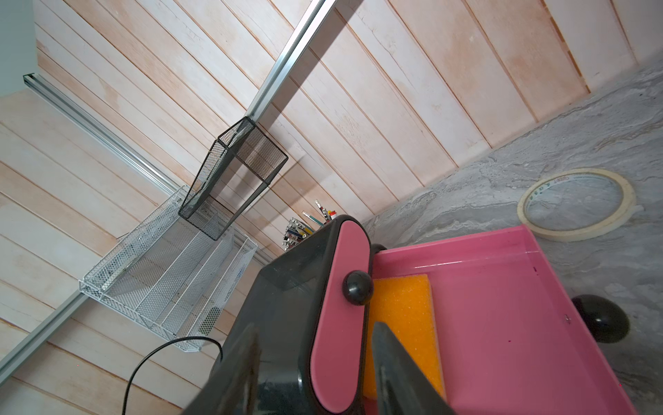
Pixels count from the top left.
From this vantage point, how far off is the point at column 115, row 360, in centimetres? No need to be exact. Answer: Approximately 58 cm.
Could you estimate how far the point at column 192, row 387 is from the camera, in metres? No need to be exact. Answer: 0.65 m, roughly.
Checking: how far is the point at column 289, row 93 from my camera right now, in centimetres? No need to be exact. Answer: It's about 53 cm away.
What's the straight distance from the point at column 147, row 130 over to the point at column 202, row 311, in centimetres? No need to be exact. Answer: 55 cm or so.
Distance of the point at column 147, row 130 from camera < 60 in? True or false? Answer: True.
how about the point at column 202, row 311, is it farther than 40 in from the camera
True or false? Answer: False.
